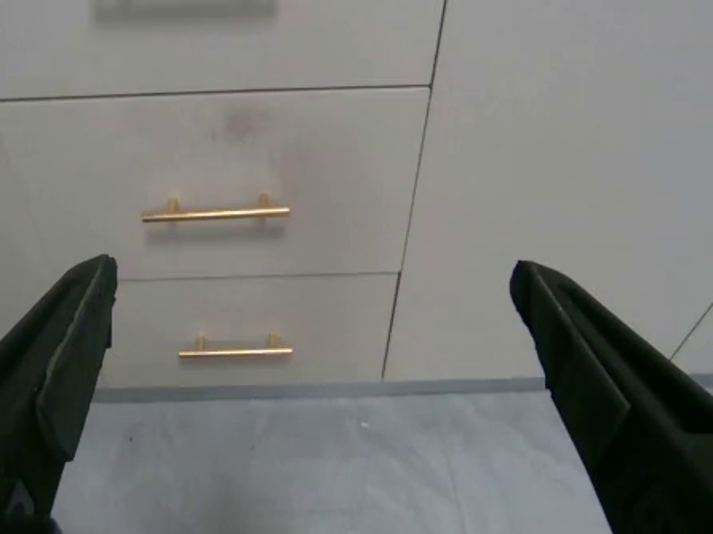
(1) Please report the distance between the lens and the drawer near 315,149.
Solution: 52.2 cm
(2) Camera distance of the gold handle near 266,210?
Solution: 54.4 cm
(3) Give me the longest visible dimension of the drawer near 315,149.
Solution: 40.1 cm
